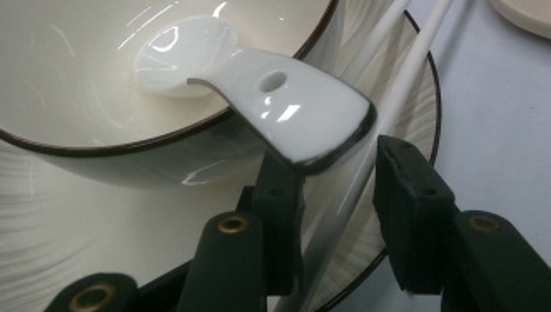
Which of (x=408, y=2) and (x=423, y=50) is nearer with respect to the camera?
(x=423, y=50)

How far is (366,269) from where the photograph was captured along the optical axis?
0.311ft

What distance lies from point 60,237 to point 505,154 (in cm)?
17.5

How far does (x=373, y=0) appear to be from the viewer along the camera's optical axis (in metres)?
0.147

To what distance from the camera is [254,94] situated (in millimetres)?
64

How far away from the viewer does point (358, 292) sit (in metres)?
0.126

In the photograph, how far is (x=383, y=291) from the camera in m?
0.124

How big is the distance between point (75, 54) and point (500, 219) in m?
0.143

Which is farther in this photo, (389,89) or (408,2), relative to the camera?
(408,2)

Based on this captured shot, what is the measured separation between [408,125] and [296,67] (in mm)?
75

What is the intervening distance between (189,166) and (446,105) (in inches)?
4.45

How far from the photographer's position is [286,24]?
0.135 metres

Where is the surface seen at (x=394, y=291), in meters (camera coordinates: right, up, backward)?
(0.041, -0.047, -0.124)

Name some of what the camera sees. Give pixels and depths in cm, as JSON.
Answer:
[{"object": "chopsticks", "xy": [416, 55], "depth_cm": 12.9}, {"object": "plate", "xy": [50, 227], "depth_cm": 14.7}, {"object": "glossy bowl", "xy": [117, 35], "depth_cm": 14.5}, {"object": "white spoon", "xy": [259, 89], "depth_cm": 6.4}]

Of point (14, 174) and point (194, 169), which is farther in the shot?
point (14, 174)

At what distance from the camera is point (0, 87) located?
109 mm

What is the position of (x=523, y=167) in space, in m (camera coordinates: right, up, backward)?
(0.096, -0.005, -0.132)

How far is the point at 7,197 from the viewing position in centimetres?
14.7
